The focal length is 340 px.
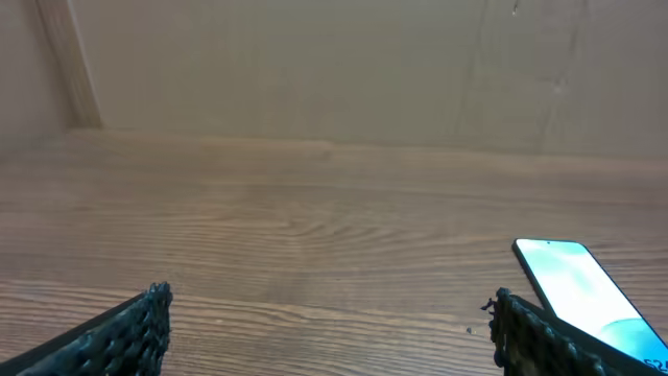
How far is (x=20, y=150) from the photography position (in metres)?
0.559

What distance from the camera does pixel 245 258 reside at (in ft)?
1.151

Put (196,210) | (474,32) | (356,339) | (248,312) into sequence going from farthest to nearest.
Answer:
(474,32)
(196,210)
(248,312)
(356,339)

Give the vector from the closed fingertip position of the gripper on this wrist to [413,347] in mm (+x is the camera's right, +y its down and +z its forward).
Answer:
(63, 92, 173)

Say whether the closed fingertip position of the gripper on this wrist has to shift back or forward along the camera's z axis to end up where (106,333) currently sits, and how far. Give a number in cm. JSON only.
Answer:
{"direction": "back", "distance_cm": 2.4}

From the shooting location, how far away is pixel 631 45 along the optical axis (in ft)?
1.669

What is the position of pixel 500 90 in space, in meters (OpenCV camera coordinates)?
(0.272, -0.162, 0.555)

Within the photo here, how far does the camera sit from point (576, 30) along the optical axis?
50.5 centimetres

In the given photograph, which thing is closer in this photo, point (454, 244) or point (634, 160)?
point (454, 244)

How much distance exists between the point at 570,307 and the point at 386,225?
0.192m

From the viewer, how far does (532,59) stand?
528mm

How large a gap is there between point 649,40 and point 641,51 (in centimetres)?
1.7

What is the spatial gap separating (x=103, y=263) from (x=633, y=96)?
2.551ft

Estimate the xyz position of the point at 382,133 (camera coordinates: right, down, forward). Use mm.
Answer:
(85, -99, 607)

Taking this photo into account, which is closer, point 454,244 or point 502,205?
point 454,244

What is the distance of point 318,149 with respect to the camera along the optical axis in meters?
0.581

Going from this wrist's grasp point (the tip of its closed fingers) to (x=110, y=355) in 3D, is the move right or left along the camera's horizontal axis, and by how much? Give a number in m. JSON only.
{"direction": "left", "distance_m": 0.048}

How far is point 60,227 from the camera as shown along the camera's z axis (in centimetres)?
38.8

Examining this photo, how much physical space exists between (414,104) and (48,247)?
0.535 meters

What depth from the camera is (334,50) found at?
0.545 m

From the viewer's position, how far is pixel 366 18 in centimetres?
51.8

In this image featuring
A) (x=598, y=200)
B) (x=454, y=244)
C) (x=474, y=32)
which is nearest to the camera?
(x=454, y=244)

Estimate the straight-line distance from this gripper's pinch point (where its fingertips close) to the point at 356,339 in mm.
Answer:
198

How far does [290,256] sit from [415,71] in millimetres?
373

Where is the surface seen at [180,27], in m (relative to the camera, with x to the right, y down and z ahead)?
(-0.251, -0.261, 0.546)

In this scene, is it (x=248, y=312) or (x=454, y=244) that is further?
(x=454, y=244)

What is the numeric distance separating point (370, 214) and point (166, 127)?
1.458ft
